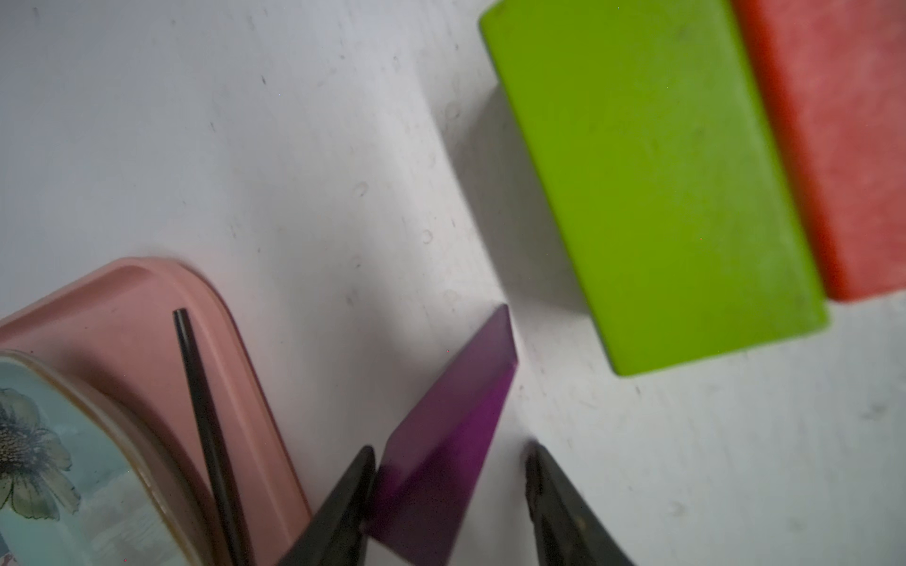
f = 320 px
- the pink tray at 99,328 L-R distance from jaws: left by 17 centimeters
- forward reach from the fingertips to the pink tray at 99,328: 6 centimeters
